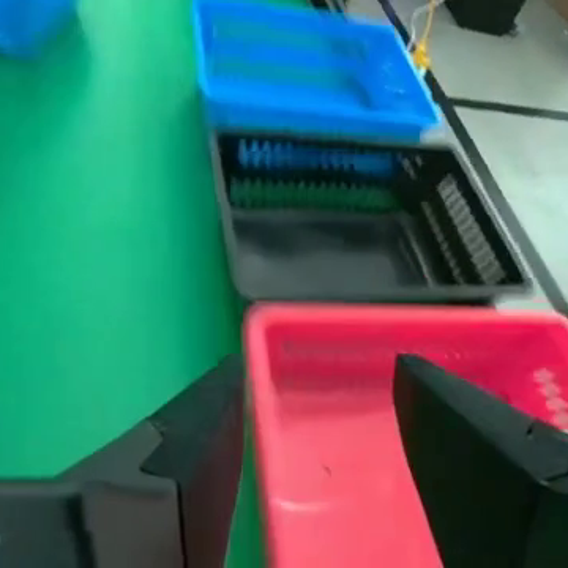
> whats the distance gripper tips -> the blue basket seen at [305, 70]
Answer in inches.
roughly 13.2 in
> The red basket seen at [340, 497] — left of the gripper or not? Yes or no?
no
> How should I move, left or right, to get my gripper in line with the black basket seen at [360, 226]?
right
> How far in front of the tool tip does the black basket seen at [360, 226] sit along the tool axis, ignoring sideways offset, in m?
roughly 0.218 m
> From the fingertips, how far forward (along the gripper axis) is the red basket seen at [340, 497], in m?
roughly 0.074 m
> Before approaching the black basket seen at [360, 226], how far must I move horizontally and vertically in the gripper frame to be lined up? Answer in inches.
right by 1.8 in and down by 0.8 in
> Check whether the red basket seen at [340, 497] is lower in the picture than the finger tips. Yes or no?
yes
